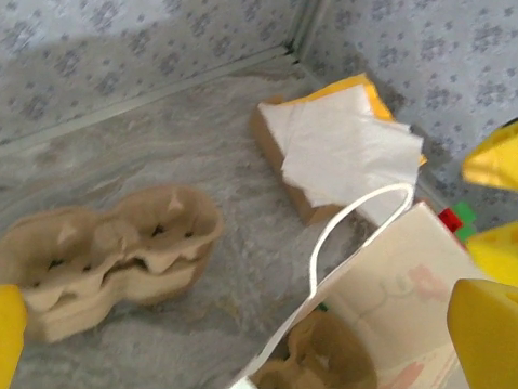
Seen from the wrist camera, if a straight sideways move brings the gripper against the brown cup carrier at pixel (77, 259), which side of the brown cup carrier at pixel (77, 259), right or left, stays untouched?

left

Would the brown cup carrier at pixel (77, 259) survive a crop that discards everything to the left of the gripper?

no

